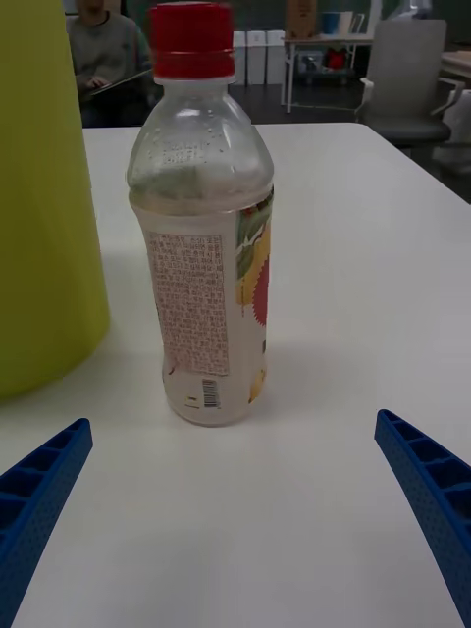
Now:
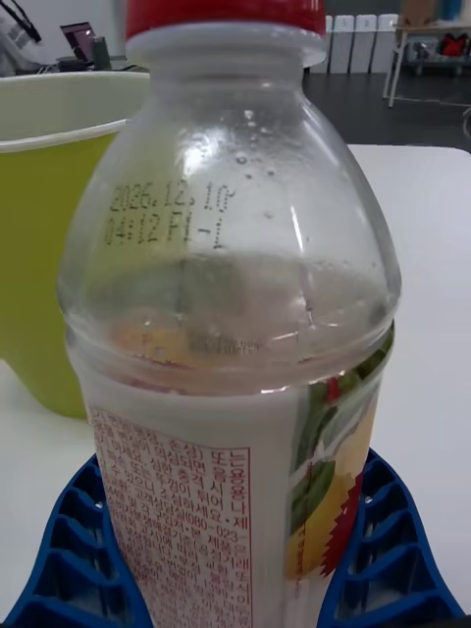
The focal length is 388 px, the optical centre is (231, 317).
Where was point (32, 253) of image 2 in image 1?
out of view
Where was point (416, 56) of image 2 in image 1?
[305, 68]
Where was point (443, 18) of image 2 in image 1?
[323, 32]
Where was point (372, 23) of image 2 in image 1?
[262, 38]
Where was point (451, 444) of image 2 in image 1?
[405, 361]
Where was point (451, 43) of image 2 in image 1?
[334, 57]
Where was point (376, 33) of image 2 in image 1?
[267, 48]
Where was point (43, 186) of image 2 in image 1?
out of view
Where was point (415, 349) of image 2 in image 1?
[352, 283]
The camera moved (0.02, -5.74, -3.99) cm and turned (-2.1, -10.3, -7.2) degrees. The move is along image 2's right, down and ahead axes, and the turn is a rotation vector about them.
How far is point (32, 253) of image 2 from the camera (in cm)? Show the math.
Match in image 1: out of view, so can't triangulate
Depth ≈ 20.9 cm
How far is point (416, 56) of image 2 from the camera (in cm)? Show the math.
Match in image 1: (305, 68)
Lens distortion: too large to triangulate
Depth ≈ 444.8 cm
